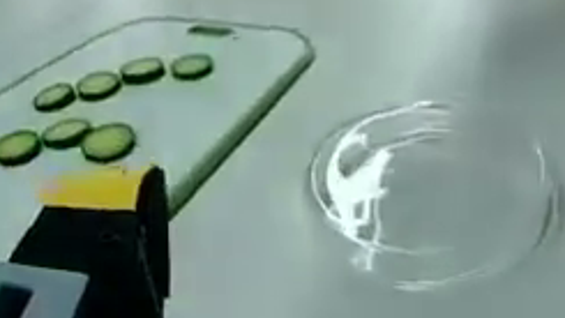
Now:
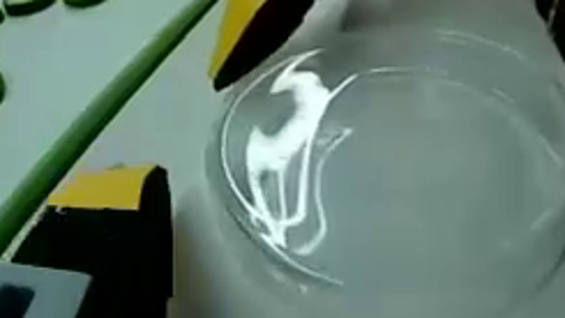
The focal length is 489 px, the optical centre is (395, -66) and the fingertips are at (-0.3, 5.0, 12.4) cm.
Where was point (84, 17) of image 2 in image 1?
[193, 87]
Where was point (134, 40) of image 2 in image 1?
[238, 107]
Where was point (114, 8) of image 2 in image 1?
[217, 81]
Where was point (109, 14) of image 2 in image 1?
[214, 86]
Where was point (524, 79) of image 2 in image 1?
[526, 136]
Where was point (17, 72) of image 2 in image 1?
[143, 127]
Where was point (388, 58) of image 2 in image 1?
[437, 123]
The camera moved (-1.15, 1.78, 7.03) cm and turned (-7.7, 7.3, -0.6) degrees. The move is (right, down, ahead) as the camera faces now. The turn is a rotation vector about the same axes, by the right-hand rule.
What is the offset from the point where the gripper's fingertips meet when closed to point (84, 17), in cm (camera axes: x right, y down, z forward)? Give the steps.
In image 1: (193, 87)
Lens distortion: too large to triangulate
Estimated depth ~ 20.4 cm
Right of the camera ~ -15.4 cm
Down from the camera ~ 4.1 cm
Offset = (right, down, depth) - fingertips = (-15.4, 4.1, 20.4) - (-0.3, 5.0, 12.4) = (-15.1, -0.9, 8.0) cm
Is that point where the fingertips would close? no
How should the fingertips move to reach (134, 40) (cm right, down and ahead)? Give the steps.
In image 1: (238, 107)
Lens distortion: too large to triangulate
Estimated depth ~ 18.7 cm
Right of the camera ~ -11.3 cm
Down from the camera ~ 4.6 cm
Offset = (right, down, depth) - fingertips = (-11.3, 4.6, 18.7) - (-0.3, 5.0, 12.4) = (-11.0, -0.4, 6.3) cm
Is that point where the fingertips would close? no
